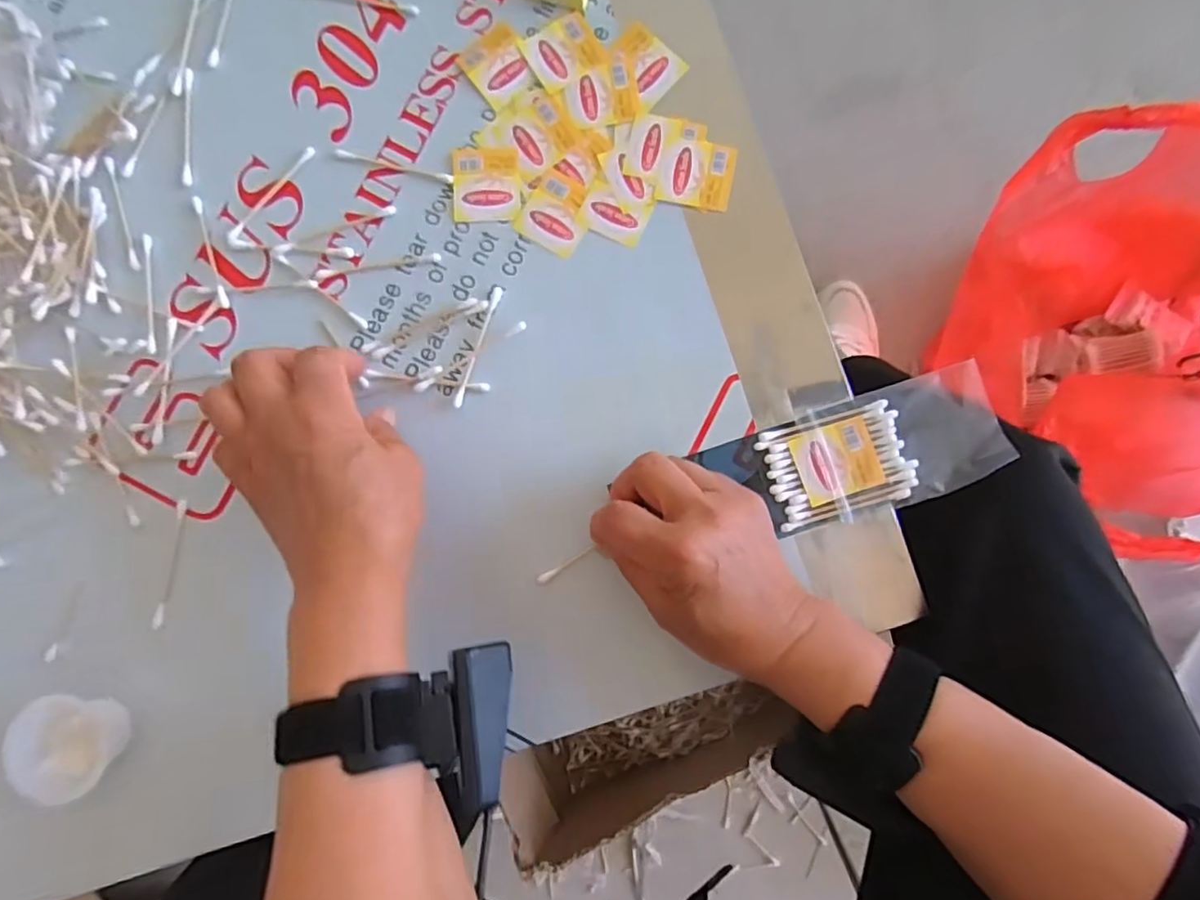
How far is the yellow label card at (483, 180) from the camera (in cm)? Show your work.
Endpoints: (488, 148), (488, 223)
Real size ≈ 4.4 cm
Apparent size = 223 − 148 = 75 px
Focal length ≈ 640 px
Distance from the camera = focal length × real size ÷ apparent size = 640 × 4.4 ÷ 75 = 37.5 cm
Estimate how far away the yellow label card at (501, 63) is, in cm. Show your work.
Endpoints: (479, 36), (523, 92)
Real size ≈ 4.3 cm
Apparent size = √((523 − 479)² + (92 − 36)²) = 71 px
Distance from the camera = focal length × real size ÷ apparent size = 640 × 4.3 ÷ 71 = 38.8 cm
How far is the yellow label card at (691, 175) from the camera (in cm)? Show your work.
Endpoints: (659, 167), (733, 182)
Real size ≈ 4.4 cm
Apparent size = √((733 − 659)² + (182 − 167)²) = 76 px
Distance from the camera = focal length × real size ÷ apparent size = 640 × 4.4 ÷ 76 = 37.1 cm
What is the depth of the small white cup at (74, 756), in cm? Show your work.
Endpoints: (2, 743), (128, 743)
Real size ≈ 6.7 cm
Apparent size = 128 − 2 = 126 px
Distance from the camera = focal length × real size ÷ apparent size = 640 × 6.7 ÷ 126 = 34.0 cm
